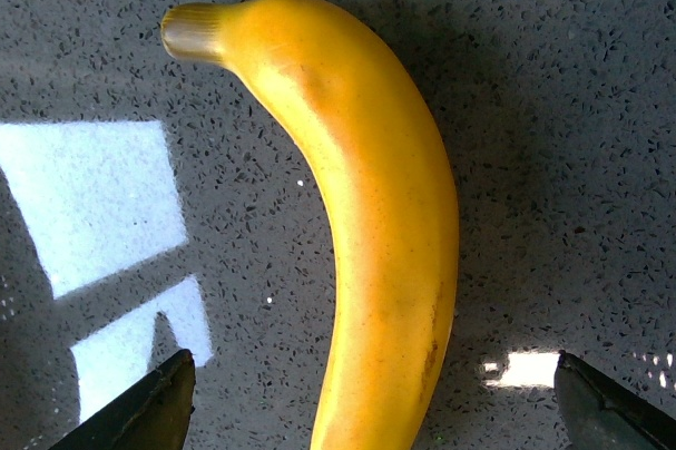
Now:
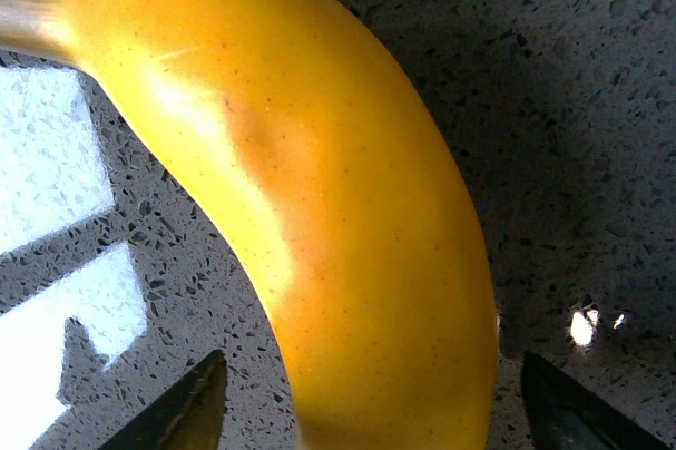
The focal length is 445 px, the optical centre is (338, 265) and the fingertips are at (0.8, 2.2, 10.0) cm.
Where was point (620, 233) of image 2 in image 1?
[549, 155]
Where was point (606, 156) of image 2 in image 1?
[532, 105]
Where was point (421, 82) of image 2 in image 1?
[413, 67]
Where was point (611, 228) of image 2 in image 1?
[542, 153]
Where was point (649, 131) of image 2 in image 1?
[557, 87]
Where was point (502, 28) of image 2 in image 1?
[459, 32]
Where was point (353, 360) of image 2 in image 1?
[365, 202]
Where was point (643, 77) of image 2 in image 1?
[547, 54]
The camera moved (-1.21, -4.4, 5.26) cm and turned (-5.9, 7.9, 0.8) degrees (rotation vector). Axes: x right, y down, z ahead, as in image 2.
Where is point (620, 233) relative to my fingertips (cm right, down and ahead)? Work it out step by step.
Match in image 1: (549, 155)
Lens distortion: small
Corrected for the turn = (549, 155) rotated by (5.9, -7.9, -0.8) degrees = (481, 110)
Disparity in x = 481 - 620 = -139 px
Pixels from centre = 481 - 338 = 143 px
Depth = (focal length * move right - pixels from centre * move ahead) / disparity = (445 * (-1.21) - 143 * 5.26) / (-139) = (-538.45 - 752.18) / (-139) = -1290.63 / (-139) = 9.3 cm
Right of the camera = (x - centre x) * depth / focal length = (620 - 338) * 9.3 / 445 = 5.9 cm
Down from the camera = (y - centre y) * depth / focal length = (233 - 265) * 9.3 / 445 = -0.7 cm
From the fingertips = (right, down, depth) - fingertips = (5.9, -0.7, 9.3) - (0.8, 2.2, 10.0) = (5.1, -2.9, -0.7) cm
Between the fingers? no
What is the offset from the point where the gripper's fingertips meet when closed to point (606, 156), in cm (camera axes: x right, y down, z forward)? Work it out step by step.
Match in image 1: (532, 105)
Lens distortion: small
Corrected for the turn = (532, 105) rotated by (5.9, -7.9, -0.8) degrees = (467, 58)
Disparity in x = 467 - 606 = -139 px
Pixels from centre = 467 - 338 = 129 px
Depth = (focal length * move right - pixels from centre * move ahead) / disparity = (445 * (-1.21) - 129 * 5.26) / (-139) = (-538.45 - 678.54) / (-139) = -1216.99 / (-139) = 8.8 cm
Right of the camera = (x - centre x) * depth / focal length = (606 - 338) * 8.8 / 445 = 5.3 cm
Down from the camera = (y - centre y) * depth / focal length = (156 - 265) * 8.8 / 445 = -2.2 cm
From the fingertips = (right, down, depth) - fingertips = (5.3, -2.2, 8.8) - (0.8, 2.2, 10.0) = (4.5, -4.4, -1.2) cm
Between the fingers? no
